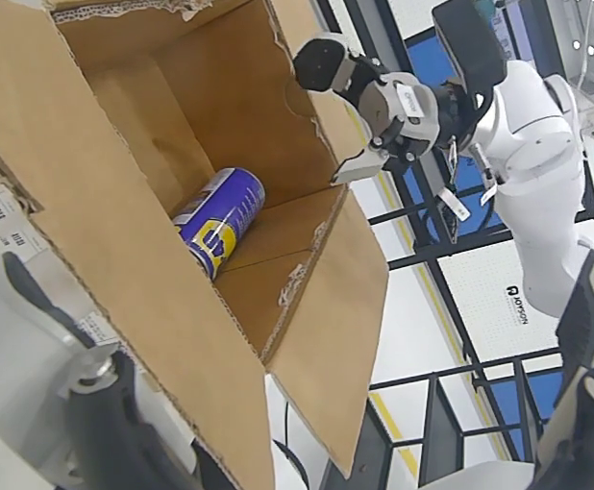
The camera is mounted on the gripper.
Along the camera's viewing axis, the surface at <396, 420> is 246.1 cm out.
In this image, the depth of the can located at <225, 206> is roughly 47.4 cm.
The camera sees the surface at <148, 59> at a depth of 52.5 cm.
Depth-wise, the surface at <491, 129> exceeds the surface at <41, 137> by 23.5 cm.
